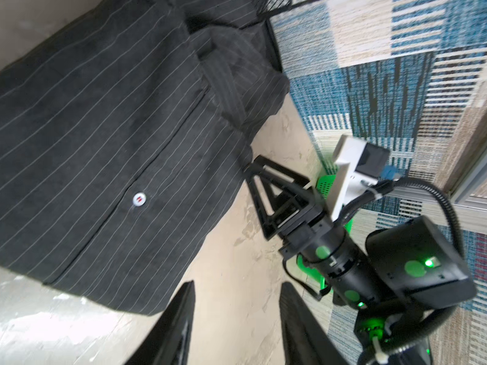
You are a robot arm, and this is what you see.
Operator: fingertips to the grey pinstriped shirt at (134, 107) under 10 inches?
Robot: Yes.
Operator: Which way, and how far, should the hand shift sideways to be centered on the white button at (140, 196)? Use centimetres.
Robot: For the white button at (140, 196): 9.3 centimetres to the left.
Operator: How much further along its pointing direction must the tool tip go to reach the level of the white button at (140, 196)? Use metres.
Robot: I'd say 0.111 metres.
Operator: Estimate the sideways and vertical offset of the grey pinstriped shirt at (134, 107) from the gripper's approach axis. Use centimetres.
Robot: In the gripper's own frame, pointing the fingers straight at the grey pinstriped shirt at (134, 107) calls for a shift of 8.6 centimetres to the left and 5.9 centimetres up.
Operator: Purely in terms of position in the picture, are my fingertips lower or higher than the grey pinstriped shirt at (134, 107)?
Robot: In the picture, the fingertips appear lower than the grey pinstriped shirt at (134, 107).
